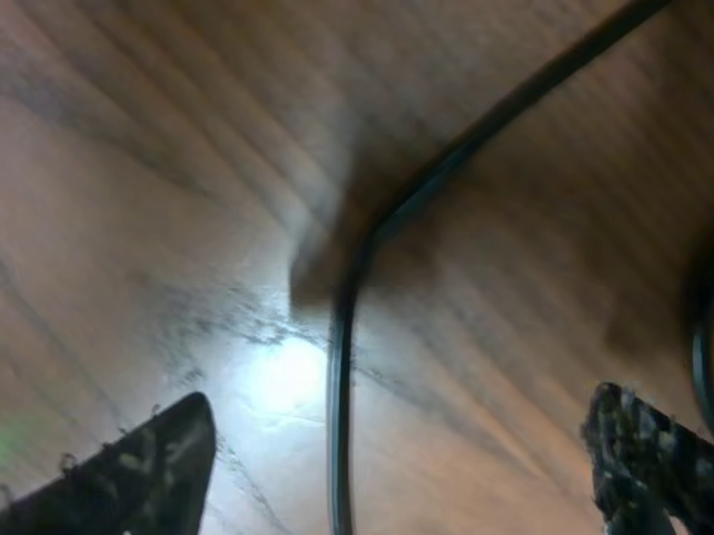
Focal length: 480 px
| farther from lens, the surface at (293, 312) or the surface at (333, 85) | The surface at (293, 312). |
| the surface at (435, 158) → the surface at (333, 85) length | 26 mm. |
| camera depth of the surface at (390, 513) | 136 mm. |
| farther of the surface at (189, 351) and the surface at (435, 158) | The surface at (189, 351). |
| lens-to-surface at (14, 33) distance | 110 mm. |
| point-to-point distance the surface at (189, 351)–the surface at (534, 355) | 88 mm. |
